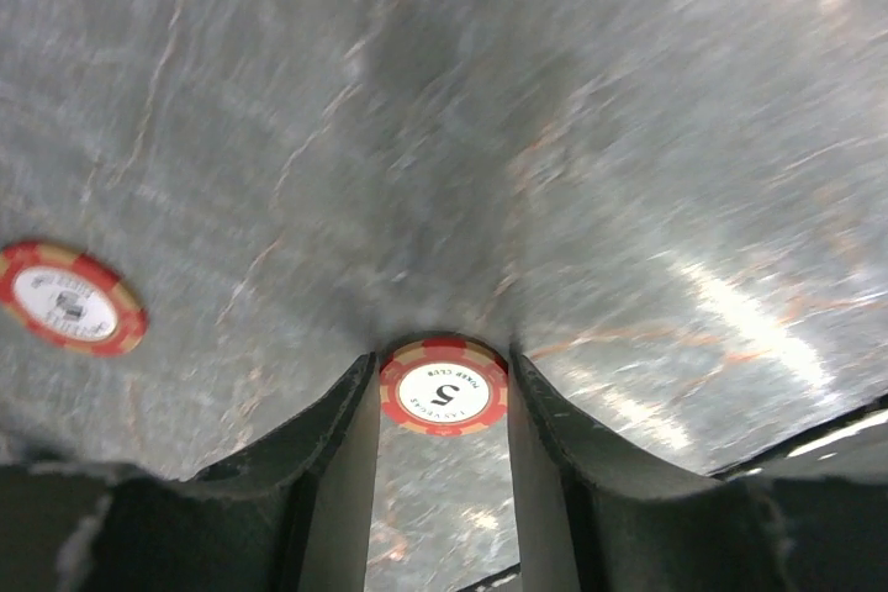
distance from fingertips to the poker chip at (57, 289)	106 millimetres
